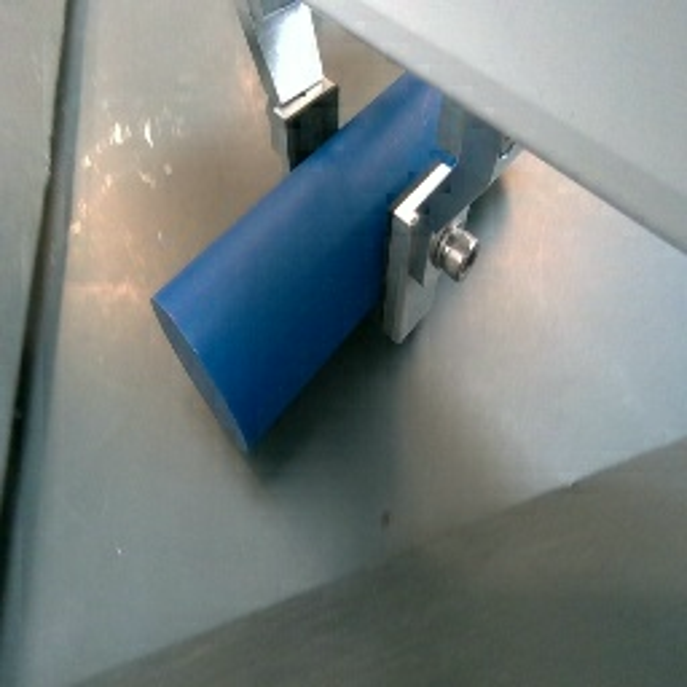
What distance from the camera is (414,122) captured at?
0.462ft

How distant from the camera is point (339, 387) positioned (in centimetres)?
14.0

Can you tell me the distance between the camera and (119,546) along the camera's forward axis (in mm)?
120

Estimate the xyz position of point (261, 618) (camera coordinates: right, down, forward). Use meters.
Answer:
(-0.020, 0.055, 0.111)

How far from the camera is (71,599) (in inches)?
4.50

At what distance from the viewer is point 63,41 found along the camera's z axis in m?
0.23

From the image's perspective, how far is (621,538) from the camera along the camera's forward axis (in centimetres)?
9.2

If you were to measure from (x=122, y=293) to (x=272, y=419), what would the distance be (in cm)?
7.9

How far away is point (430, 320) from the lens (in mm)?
150

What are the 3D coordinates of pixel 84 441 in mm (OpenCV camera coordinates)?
(-82, 24, 135)

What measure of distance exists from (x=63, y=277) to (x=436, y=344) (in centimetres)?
14.6

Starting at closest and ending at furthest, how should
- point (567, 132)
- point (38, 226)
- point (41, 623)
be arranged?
point (567, 132), point (41, 623), point (38, 226)

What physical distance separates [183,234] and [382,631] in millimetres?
137

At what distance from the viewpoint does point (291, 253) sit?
11.9cm

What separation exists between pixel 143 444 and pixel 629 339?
6.52 inches

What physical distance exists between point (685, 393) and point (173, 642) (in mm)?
165

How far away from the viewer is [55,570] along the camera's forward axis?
11.8 centimetres

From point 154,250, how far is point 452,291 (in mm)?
119

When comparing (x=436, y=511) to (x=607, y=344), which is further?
(x=607, y=344)

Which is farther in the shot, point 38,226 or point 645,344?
point 38,226

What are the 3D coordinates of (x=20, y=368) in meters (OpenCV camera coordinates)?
(-0.106, 0.006, 0.139)

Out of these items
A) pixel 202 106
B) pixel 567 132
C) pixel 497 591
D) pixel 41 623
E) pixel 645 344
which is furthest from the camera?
pixel 202 106

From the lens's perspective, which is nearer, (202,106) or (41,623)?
(41,623)
